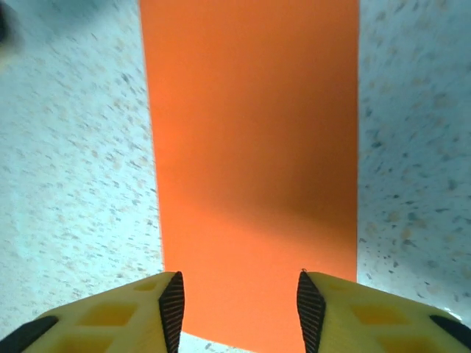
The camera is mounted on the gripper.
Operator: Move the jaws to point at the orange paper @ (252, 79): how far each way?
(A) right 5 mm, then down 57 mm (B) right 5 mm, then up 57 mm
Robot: (B)
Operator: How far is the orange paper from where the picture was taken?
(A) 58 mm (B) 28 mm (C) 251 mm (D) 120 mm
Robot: (D)
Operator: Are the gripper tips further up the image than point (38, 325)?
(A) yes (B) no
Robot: (A)
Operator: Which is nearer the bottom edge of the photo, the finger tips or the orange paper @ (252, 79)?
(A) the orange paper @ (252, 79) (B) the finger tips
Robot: (B)
